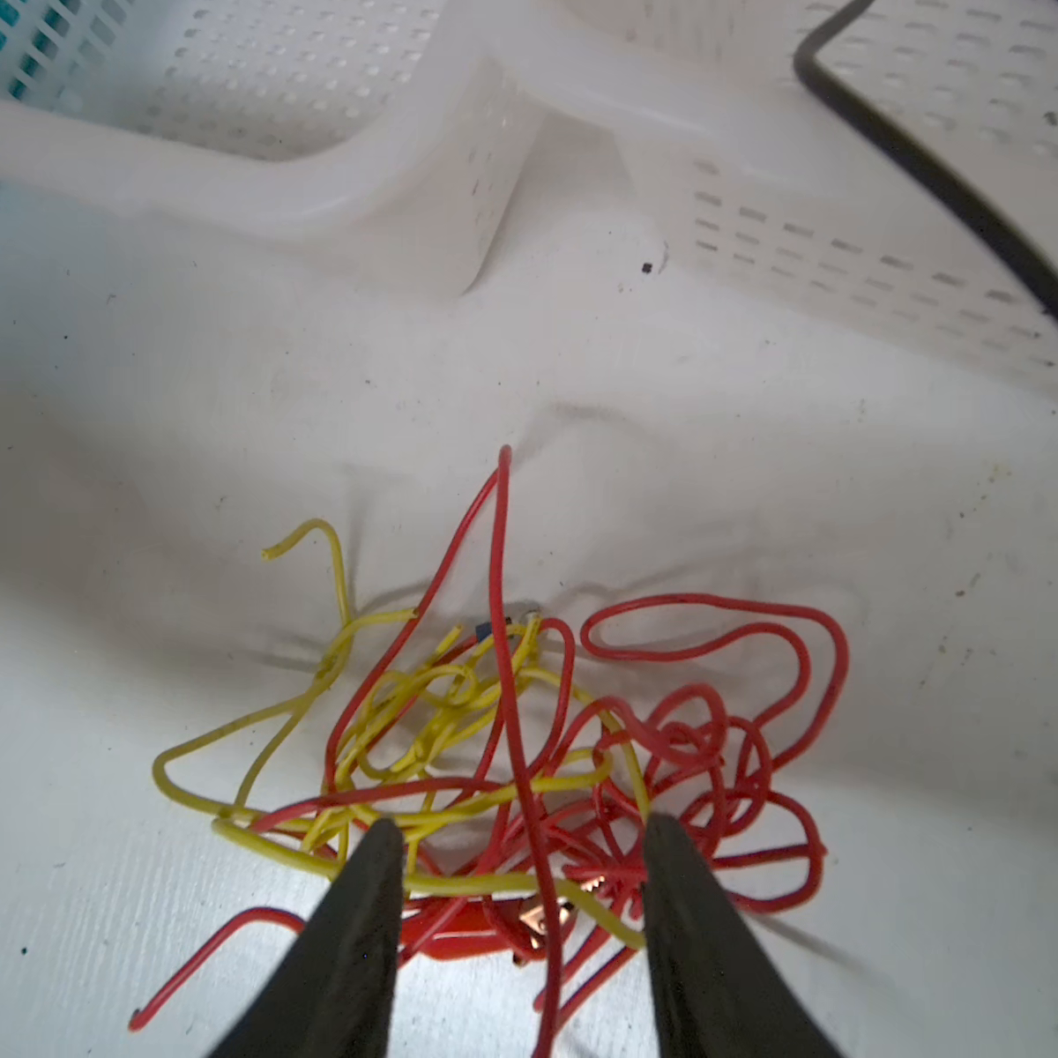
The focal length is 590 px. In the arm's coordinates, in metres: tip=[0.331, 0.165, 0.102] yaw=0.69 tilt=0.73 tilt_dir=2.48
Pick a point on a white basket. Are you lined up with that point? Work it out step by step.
White basket: pixel (309, 108)
Spot straight below the gripper: (564, 774)
Gap right in the picture ≈ -0.101 m
Gap up in the picture ≈ 0.236 m
Picture right, in the arm's axes = (cos(yaw), sin(yaw)) = (cos(0.69), sin(0.69)) = (0.771, 0.637)
Picture up, in the arm's axes = (-sin(yaw), cos(yaw)) = (-0.637, 0.771)
Move = gap right * picture right + gap up * picture up = -0.101 * (0.771, 0.637) + 0.236 * (-0.637, 0.771) = (-0.228, 0.118) m
Goal = tip + move = (0.331, 0.165) + (-0.228, 0.118) = (0.103, 0.283) m
Distance to move = sqrt((-0.228)^2 + 0.118^2) = 0.257 m
Lined up (within 0.02 m)? 0.257 >= 0.02, so no
